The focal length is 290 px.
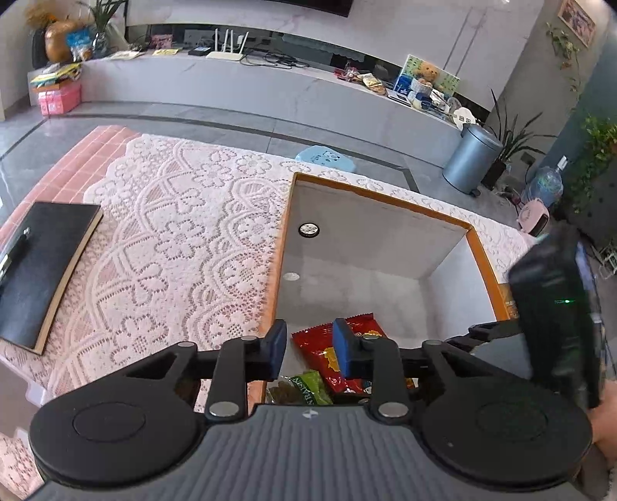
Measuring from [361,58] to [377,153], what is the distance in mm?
631

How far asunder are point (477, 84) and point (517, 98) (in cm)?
36.9

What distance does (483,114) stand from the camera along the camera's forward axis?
5.108 feet

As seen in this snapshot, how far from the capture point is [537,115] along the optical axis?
1408 millimetres

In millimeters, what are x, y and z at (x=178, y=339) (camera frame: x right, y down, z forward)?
(-120, 75, 239)

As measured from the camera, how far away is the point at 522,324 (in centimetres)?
9.2

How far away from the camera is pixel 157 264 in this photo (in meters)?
0.282

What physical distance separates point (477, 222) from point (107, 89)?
197.9 cm

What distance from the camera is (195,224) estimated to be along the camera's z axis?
0.332 meters

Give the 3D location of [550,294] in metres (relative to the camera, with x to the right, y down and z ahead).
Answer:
(0.087, 0.013, 0.076)

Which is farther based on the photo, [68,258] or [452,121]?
[452,121]

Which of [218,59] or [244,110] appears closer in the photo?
[218,59]

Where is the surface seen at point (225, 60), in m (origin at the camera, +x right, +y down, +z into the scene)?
(-0.436, -1.034, 1.199)

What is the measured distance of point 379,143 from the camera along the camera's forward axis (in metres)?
1.566

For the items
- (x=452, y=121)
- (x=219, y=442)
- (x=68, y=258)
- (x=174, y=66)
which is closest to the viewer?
(x=219, y=442)

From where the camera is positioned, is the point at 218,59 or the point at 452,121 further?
the point at 452,121

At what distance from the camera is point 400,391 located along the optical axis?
0.220 feet

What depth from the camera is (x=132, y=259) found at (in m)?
0.275

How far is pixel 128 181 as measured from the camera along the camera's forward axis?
34.9 centimetres

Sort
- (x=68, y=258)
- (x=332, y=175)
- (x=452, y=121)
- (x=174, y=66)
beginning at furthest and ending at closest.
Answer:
(x=452, y=121)
(x=174, y=66)
(x=332, y=175)
(x=68, y=258)

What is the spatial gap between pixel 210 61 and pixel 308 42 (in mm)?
593

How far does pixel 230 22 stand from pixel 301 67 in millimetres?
533

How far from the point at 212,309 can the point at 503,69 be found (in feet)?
7.043
